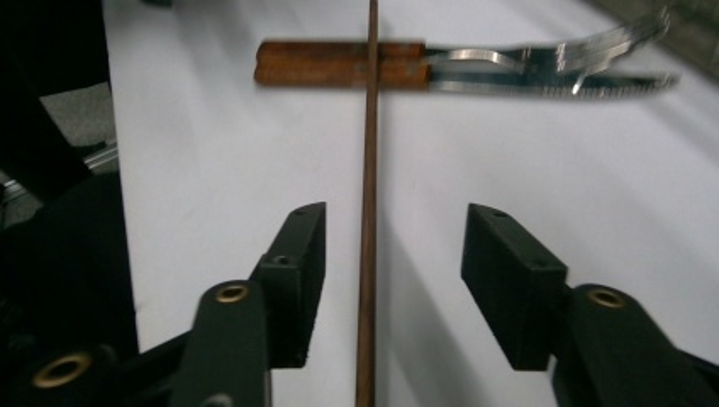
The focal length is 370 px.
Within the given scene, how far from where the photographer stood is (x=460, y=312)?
0.131 meters

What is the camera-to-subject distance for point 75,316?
22.3 centimetres

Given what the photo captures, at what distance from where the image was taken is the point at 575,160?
0.504 ft

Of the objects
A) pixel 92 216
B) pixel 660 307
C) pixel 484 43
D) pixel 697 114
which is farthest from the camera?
pixel 92 216

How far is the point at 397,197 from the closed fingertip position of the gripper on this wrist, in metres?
0.049

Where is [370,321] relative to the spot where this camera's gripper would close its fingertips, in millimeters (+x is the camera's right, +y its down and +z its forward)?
(-5, 34, 14)

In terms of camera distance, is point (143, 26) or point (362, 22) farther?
point (143, 26)

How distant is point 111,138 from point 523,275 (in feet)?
4.479

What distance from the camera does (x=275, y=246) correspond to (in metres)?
0.080

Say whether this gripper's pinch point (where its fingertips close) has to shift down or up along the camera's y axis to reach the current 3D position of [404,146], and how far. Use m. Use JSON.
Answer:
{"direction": "up", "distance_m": 0.033}

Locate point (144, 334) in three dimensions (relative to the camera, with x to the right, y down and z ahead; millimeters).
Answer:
(-87, 53, 149)

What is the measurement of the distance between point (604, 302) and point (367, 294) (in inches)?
3.16

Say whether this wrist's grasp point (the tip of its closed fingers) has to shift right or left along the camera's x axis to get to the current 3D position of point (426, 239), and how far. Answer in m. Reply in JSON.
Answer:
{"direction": "right", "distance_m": 0.018}

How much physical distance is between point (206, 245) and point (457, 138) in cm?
12.4

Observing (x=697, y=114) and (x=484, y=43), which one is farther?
(x=484, y=43)

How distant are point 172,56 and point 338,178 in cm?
16.3

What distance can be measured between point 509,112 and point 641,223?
7.1 centimetres

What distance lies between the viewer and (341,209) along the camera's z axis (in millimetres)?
162

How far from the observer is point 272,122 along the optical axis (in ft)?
0.648

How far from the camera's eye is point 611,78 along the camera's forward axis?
16.4cm

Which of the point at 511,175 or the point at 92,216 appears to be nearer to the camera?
the point at 511,175

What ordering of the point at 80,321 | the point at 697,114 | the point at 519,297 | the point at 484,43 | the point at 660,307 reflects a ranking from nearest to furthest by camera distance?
the point at 519,297 < the point at 660,307 < the point at 697,114 < the point at 484,43 < the point at 80,321

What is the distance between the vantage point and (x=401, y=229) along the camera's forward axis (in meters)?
0.152

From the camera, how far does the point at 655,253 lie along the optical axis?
0.129 meters

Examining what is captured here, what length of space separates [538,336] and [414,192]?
96 millimetres

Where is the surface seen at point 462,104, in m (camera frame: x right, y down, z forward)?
(0.050, -0.049, 0.180)

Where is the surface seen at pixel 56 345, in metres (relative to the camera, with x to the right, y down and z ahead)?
(-0.180, 0.084, 0.217)
